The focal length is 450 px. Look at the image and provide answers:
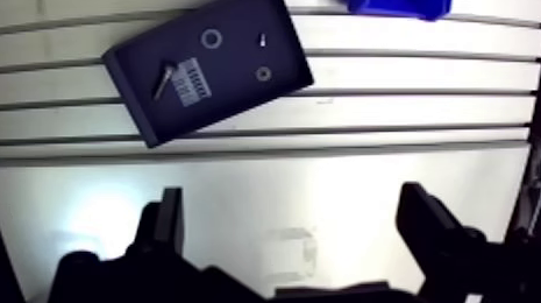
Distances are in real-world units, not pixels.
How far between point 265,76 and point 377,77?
0.141 metres

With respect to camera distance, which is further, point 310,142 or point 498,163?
point 498,163

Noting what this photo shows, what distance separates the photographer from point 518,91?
582 millimetres

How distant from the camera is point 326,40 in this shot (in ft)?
1.684

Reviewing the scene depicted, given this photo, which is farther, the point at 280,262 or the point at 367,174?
the point at 280,262

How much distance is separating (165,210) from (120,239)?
478 millimetres

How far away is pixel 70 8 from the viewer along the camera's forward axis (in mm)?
458

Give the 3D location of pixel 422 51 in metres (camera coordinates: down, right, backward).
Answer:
(-0.125, 0.197, -0.539)

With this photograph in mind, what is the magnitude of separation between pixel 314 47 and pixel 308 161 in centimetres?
14.5

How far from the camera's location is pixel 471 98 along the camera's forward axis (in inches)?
22.45

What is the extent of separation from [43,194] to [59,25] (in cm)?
22.9

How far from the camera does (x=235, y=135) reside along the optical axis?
1.820 feet

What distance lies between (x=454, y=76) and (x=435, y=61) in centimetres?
3.7

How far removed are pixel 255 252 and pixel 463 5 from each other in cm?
43.5

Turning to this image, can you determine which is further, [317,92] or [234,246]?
[234,246]

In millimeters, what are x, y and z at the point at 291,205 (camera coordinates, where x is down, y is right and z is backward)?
(72, 28, -592)

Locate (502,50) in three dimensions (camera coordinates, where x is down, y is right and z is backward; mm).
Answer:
(-134, 322, -544)

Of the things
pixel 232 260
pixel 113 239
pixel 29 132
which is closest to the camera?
pixel 29 132

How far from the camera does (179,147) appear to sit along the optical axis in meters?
0.550

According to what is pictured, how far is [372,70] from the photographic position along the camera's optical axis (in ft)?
1.761

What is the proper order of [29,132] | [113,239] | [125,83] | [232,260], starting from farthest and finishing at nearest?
[232,260]
[113,239]
[29,132]
[125,83]

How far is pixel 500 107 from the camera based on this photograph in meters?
0.582

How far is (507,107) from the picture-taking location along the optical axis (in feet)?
1.914
